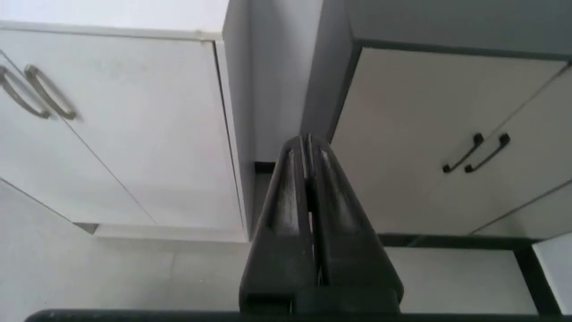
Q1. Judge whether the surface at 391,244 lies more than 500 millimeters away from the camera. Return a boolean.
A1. True

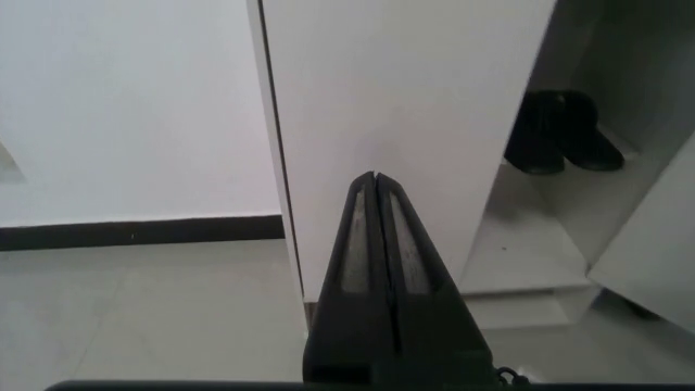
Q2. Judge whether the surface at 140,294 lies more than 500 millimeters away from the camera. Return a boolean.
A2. True

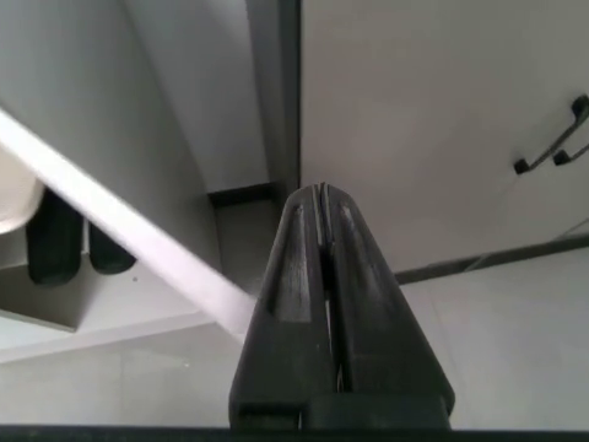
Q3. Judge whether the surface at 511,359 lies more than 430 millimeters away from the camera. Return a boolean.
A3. True

